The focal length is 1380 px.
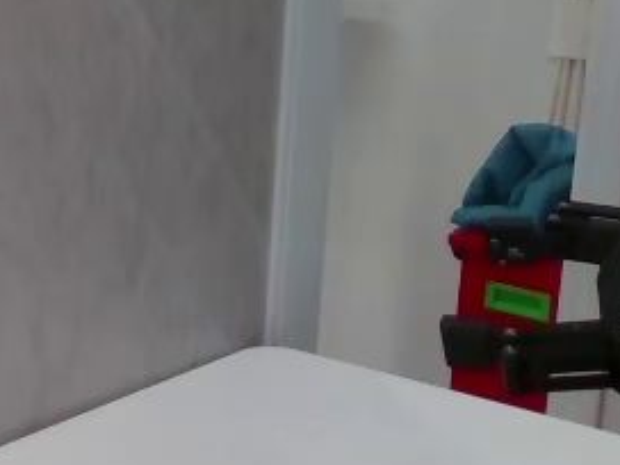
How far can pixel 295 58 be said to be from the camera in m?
0.952

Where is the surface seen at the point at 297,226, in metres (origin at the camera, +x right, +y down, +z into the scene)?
(-0.009, -0.004, 0.992)

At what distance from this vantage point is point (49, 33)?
2.376 feet

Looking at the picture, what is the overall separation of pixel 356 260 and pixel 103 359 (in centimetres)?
156.6

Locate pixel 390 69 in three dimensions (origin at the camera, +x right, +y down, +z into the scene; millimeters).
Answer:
(133, -269, 2277)

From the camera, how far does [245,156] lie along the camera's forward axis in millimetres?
923

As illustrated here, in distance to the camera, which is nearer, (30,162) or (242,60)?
(30,162)

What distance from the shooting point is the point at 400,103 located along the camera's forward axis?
7.473 ft

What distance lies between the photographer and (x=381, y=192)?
2325 mm

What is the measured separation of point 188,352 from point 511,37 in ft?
4.499

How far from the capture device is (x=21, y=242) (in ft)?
2.417

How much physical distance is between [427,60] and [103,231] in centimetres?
150.0

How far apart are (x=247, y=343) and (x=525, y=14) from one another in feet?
4.277

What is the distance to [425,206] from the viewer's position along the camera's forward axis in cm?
229.1

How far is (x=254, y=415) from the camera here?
31.89 inches

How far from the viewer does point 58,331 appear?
779 mm

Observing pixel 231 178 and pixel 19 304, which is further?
pixel 231 178

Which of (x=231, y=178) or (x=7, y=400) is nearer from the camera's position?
(x=7, y=400)

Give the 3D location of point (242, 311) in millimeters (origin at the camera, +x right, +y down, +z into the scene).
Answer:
(-47, 55, 961)

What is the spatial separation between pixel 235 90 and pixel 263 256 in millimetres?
132

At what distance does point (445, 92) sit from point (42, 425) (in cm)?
153.7
